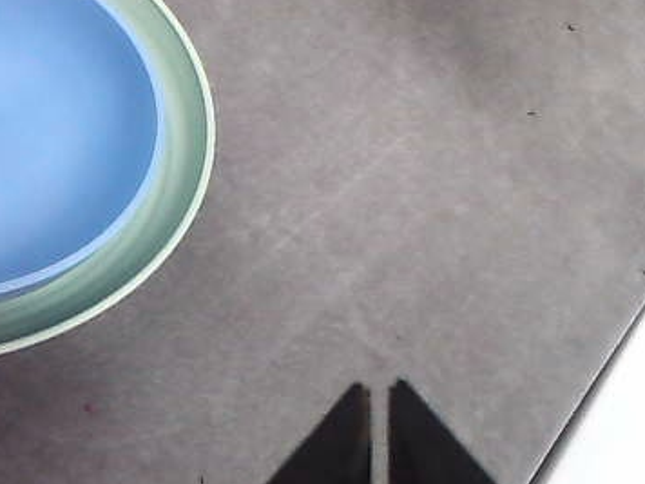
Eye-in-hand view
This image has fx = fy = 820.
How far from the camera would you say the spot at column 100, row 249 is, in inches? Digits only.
11.7

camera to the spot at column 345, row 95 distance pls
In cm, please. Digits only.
40.2

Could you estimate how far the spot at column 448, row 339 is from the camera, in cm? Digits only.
36.3

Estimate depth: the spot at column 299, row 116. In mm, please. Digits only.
387

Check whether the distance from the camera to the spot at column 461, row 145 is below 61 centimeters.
yes

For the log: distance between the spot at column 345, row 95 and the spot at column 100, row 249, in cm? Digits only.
15.6

